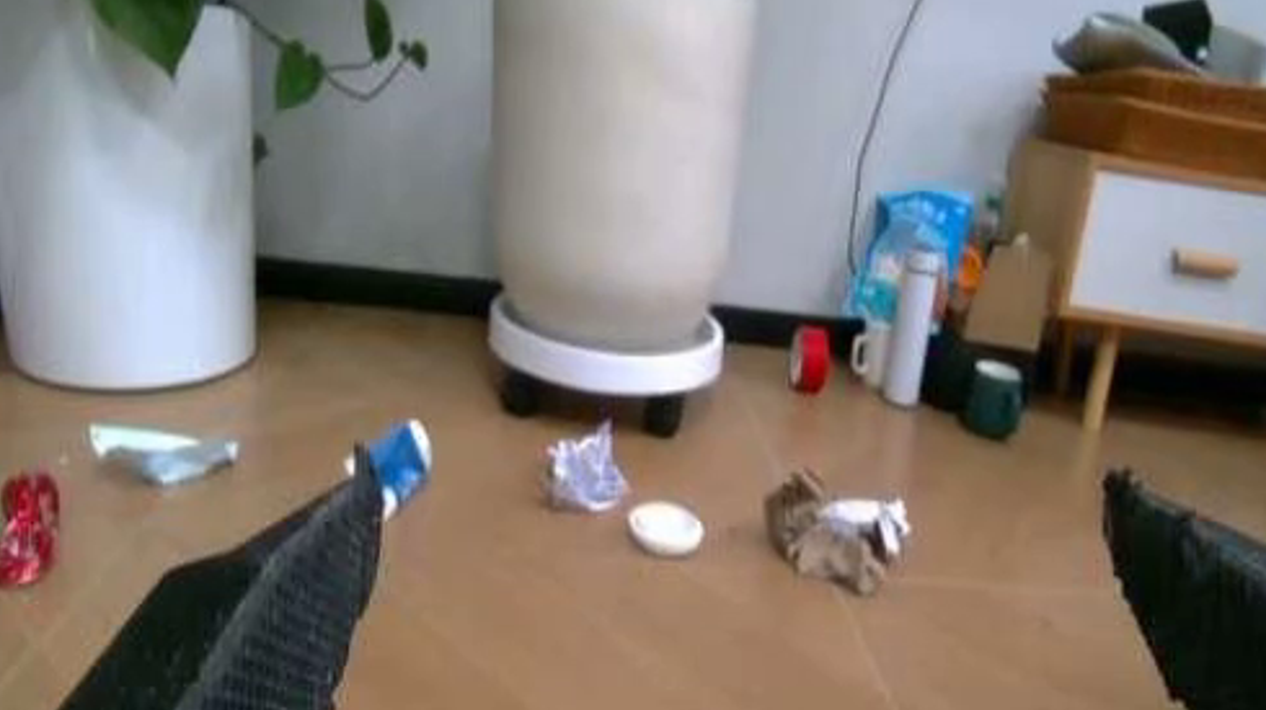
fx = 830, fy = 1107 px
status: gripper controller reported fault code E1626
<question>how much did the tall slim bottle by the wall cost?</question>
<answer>i can't tell its price from a photo.</answer>
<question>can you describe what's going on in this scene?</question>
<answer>a gripper with two dark jaws is facing a tan floor scattered with crumpled bits of litter and a small round dish. behind them are two big planters against a pale wall, with a low wooden cabinet on the right. a few mugs, a bottle and some bags are grouped next to the cabinet.</answer>
<question>The paper ball near x=587, y=468 — how wide is it in reality, in m? Tell me briefly.</question>
<answer>About 0.094 meters across.</answer>
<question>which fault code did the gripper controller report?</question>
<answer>E1626</answer>
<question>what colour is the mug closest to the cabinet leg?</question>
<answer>it's dark green.</answer>
